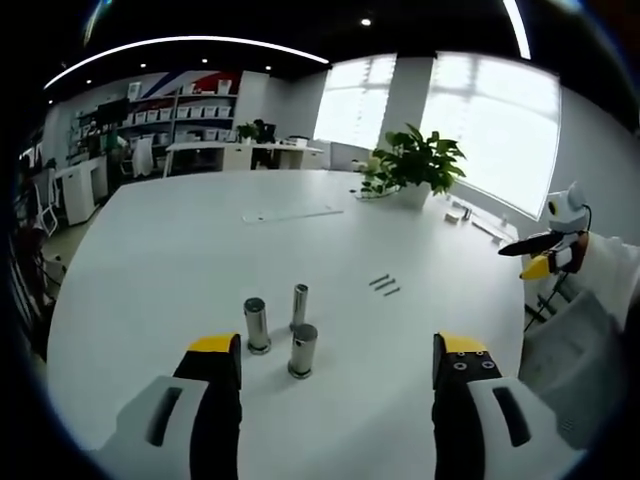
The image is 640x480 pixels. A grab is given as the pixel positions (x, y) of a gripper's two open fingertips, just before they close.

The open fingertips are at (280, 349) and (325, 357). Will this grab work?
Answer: Yes

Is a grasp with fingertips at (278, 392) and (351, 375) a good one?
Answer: No

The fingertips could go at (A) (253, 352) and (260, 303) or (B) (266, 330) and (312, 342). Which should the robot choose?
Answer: A

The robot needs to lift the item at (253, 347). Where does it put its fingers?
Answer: [[236, 318], [278, 332]]

